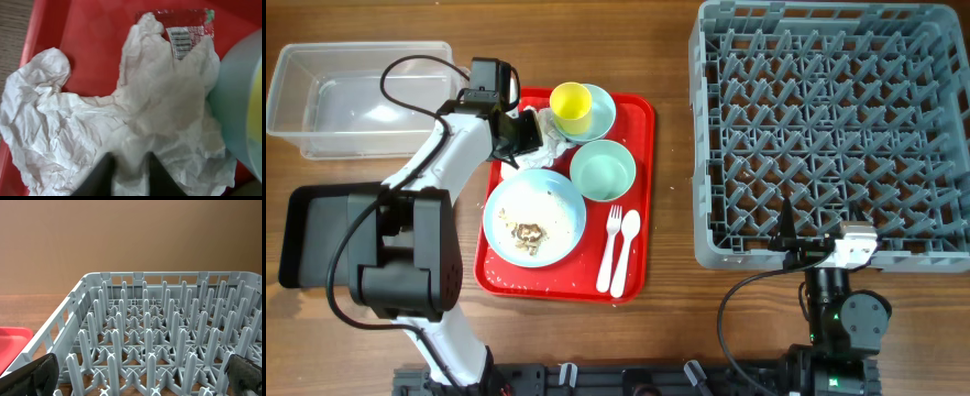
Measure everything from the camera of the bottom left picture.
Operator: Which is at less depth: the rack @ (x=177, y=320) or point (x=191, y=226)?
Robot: the rack @ (x=177, y=320)
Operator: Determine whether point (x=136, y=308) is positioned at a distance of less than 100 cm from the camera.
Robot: yes
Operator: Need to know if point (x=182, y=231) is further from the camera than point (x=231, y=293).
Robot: yes
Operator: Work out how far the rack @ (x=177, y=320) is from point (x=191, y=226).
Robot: 33.4 cm
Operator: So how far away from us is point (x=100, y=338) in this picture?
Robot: 40.0 cm
